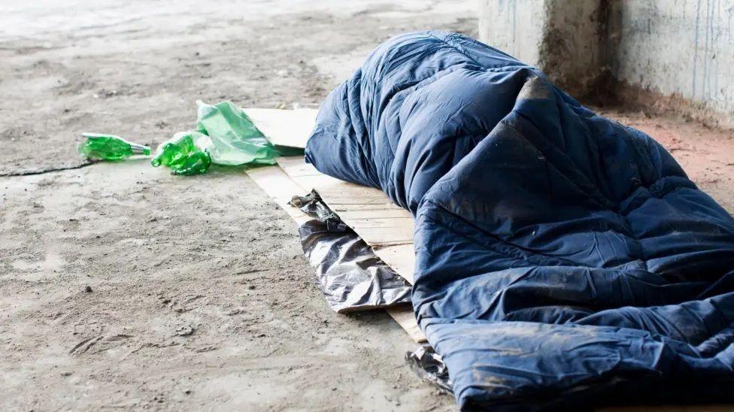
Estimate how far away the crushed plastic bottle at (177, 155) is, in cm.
459.8
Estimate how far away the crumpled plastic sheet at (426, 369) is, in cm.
253.1
